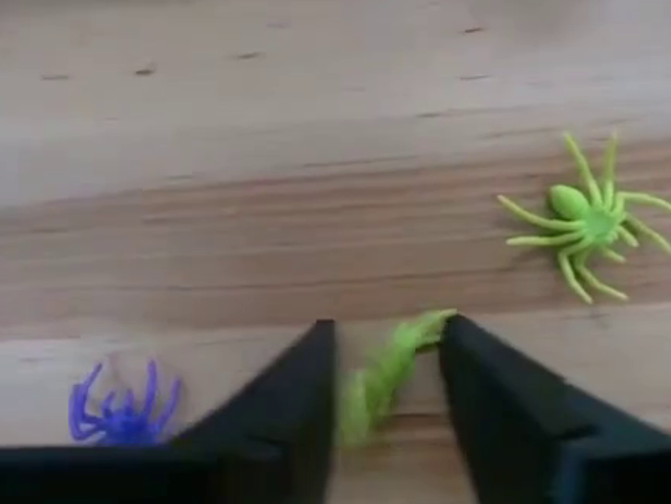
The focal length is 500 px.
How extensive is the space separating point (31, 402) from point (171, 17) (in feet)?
0.301

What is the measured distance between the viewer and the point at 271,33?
107 mm

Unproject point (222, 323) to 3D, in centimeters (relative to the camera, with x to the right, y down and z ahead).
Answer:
(-2.5, 1.6, 11.2)

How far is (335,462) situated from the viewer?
4.41 inches

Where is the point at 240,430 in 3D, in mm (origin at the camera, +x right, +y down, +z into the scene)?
(-11, 22, 61)

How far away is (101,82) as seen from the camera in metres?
0.110

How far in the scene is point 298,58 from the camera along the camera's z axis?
107mm

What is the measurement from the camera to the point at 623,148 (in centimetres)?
10.3

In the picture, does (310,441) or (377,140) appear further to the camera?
(377,140)

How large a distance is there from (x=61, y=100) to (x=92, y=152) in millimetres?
13

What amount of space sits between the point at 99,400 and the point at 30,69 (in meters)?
0.075

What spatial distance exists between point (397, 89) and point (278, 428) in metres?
0.074

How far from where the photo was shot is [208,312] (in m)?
0.112

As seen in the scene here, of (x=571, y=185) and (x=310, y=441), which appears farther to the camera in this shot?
(x=571, y=185)

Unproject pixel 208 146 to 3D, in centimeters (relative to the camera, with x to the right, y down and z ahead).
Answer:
(-2.7, -2.3, 10.9)

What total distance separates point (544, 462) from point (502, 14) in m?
0.087

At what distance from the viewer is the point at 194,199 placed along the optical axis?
11.0 centimetres

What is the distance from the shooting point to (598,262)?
0.344 ft

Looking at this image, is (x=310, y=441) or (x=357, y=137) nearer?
(x=310, y=441)

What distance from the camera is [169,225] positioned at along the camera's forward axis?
0.111 m
